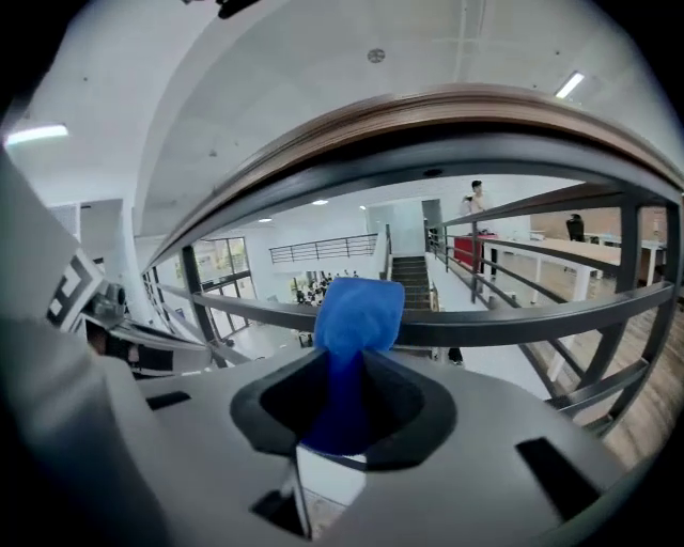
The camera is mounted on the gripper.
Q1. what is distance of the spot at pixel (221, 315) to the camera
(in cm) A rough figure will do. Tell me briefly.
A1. Depth: 599 cm.

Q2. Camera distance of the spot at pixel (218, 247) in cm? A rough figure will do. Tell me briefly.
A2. About 621 cm.

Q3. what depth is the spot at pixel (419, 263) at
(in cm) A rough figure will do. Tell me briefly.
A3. Approximately 538 cm.

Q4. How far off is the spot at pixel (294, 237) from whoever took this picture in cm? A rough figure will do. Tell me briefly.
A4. It's roughly 796 cm from the lens.

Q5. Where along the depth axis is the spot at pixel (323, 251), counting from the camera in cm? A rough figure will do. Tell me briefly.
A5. Close to 733 cm.

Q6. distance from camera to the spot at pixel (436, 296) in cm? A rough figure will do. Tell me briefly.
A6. Its depth is about 370 cm.

